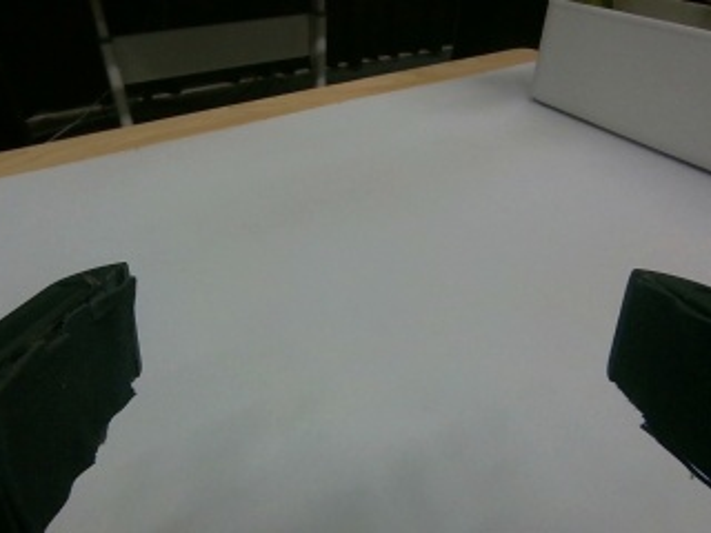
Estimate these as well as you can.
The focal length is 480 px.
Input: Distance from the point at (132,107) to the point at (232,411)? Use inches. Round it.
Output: 82
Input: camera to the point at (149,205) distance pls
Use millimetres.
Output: 323
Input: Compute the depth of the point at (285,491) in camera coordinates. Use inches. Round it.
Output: 7
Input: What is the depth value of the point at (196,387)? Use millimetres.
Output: 211
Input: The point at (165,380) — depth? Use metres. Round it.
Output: 0.21
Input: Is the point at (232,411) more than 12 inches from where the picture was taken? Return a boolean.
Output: false
